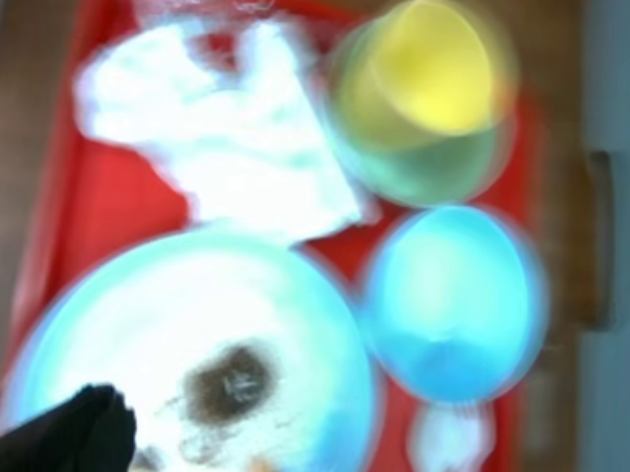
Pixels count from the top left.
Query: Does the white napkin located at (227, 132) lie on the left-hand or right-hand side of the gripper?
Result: Left.
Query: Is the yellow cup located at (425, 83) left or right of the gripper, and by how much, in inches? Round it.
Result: Right by 1 in.
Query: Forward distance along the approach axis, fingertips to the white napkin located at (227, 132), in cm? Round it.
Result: 21 cm.
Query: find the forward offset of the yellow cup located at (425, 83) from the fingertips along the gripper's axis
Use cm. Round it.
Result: 22 cm.
